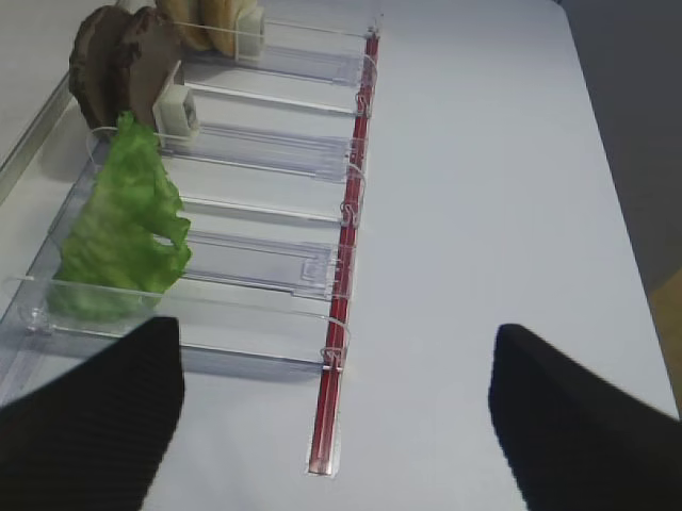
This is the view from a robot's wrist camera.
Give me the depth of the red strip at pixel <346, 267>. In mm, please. Roughly 338mm.
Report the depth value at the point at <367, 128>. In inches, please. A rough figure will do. Roughly 16in.
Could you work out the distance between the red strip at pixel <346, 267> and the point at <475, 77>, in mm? Roughly 242mm.
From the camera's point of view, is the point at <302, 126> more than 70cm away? No.
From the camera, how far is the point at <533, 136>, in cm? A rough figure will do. Approximately 43cm.
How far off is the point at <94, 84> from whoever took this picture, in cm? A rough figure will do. The depth is 31cm.
